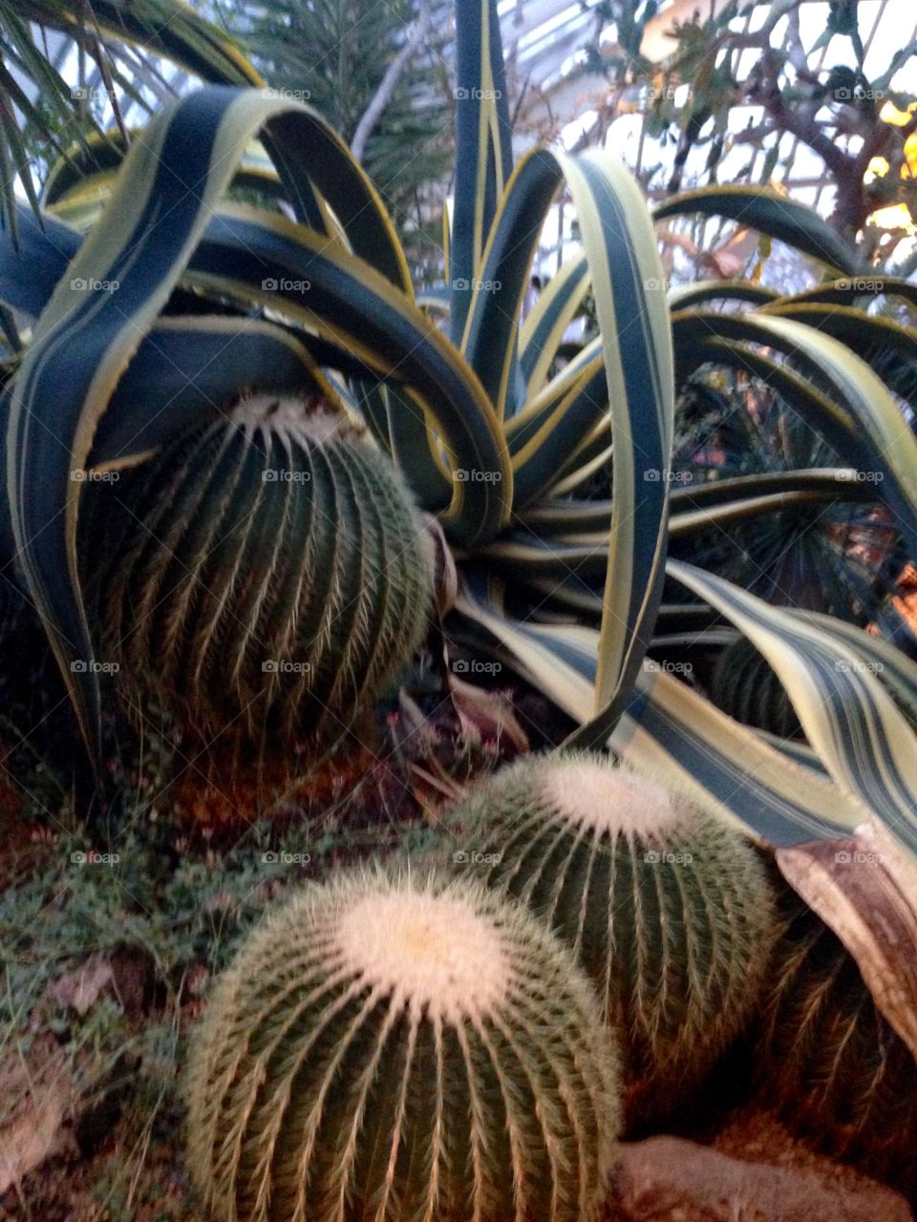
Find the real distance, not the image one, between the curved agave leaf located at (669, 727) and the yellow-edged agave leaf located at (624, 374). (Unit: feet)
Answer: approx 1.5 ft
